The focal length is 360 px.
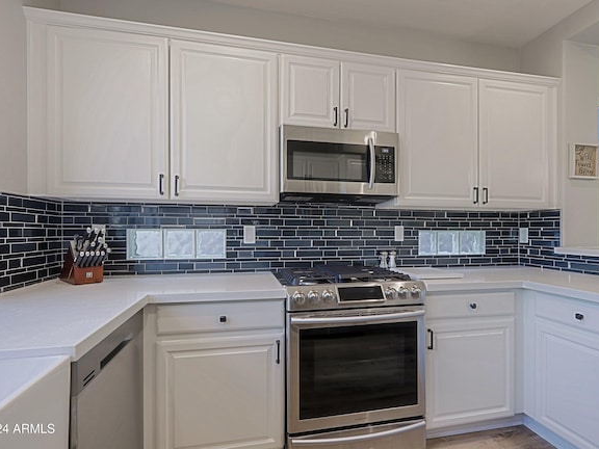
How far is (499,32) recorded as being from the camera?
2.51 meters

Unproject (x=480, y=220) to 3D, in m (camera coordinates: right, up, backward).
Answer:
(1.38, 0.03, -2.66)

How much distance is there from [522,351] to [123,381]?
80.7 inches

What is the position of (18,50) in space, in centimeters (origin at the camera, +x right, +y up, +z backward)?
(-127, 79, -166)

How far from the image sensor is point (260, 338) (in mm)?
1708

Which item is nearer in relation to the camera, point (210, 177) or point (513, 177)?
point (210, 177)

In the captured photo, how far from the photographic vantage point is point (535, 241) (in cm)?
258

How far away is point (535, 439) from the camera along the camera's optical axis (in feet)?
6.40

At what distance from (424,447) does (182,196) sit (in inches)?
71.9

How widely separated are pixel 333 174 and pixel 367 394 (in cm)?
118

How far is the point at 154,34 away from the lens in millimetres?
1873

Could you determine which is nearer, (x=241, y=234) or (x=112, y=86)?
(x=112, y=86)

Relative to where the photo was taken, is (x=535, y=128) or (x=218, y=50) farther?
(x=535, y=128)

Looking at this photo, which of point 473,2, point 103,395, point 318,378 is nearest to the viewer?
point 103,395

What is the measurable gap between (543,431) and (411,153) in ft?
5.76

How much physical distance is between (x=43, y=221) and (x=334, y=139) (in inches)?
63.6

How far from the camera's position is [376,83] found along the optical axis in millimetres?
2132

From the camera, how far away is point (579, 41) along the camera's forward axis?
92.8 inches

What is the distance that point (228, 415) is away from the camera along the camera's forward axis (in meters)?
1.68

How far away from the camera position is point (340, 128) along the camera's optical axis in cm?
208

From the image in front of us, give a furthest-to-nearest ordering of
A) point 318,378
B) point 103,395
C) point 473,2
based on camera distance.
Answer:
point 473,2 → point 318,378 → point 103,395

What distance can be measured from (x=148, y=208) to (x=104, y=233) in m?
0.27

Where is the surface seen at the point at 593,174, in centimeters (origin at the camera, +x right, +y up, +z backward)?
(204, 35, -241)
